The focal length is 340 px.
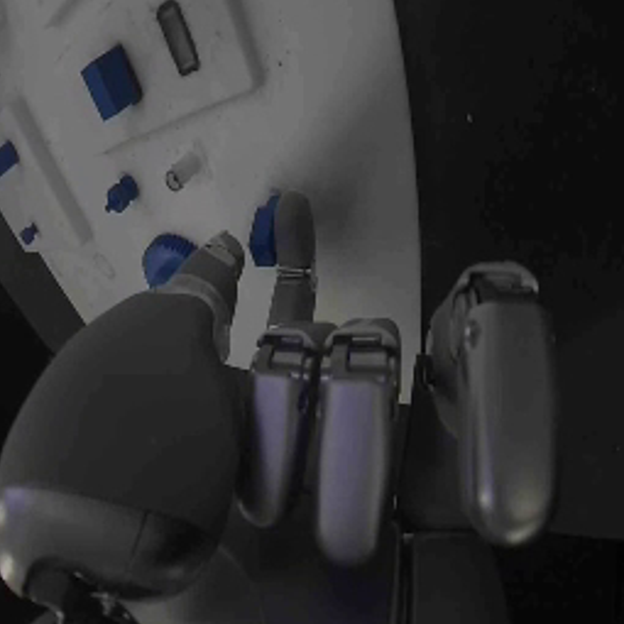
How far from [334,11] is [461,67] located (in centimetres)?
4.4

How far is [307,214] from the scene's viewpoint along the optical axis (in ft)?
0.423

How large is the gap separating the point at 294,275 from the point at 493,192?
8.0 centimetres

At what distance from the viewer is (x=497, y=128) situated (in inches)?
4.07

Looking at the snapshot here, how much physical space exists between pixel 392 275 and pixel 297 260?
4.8 centimetres

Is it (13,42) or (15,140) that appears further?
(15,140)

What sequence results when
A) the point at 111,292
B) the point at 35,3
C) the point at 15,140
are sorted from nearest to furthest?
1. the point at 35,3
2. the point at 15,140
3. the point at 111,292

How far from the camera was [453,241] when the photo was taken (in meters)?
0.135

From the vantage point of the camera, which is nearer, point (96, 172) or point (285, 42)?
point (285, 42)

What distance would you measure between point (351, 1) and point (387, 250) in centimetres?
7.9

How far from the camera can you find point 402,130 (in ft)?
0.360

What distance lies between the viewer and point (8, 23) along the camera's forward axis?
0.372ft

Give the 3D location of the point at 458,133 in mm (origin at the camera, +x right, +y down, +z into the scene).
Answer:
(54, -49, 110)

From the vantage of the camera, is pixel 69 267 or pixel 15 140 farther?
pixel 69 267

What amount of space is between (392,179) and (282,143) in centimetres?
4.5

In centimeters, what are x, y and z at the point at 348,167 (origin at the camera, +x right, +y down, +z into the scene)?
(1.5, -4.4, 12.5)

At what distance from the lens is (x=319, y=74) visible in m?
0.106

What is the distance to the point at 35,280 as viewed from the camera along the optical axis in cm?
35.6

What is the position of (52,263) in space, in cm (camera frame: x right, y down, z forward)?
(-27.7, -4.1, 28.3)

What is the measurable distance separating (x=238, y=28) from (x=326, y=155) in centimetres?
5.0

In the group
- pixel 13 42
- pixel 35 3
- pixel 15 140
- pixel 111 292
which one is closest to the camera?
pixel 35 3

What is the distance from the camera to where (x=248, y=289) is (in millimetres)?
188

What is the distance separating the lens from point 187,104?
0.390 feet
